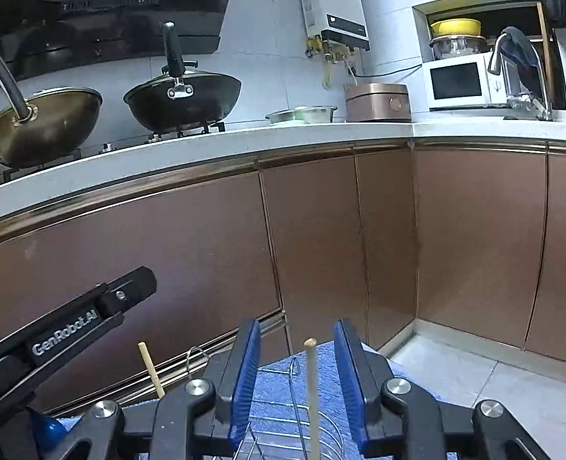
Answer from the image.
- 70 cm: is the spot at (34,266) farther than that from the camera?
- no
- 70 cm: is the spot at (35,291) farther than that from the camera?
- no
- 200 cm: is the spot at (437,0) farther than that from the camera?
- no
